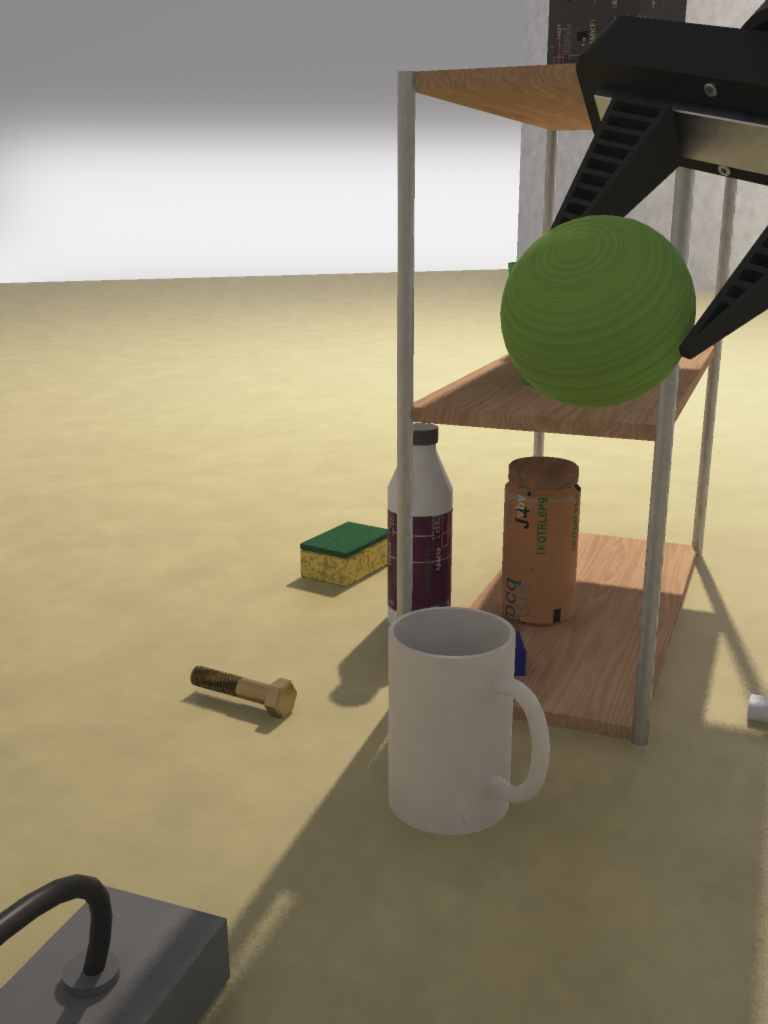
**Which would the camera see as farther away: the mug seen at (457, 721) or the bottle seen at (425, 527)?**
the bottle

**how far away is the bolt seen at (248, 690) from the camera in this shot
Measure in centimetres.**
74.0 cm

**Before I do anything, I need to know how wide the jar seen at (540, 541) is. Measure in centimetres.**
6.2 cm

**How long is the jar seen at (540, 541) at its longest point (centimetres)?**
14.4 cm

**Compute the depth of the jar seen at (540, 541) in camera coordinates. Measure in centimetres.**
83.5 cm

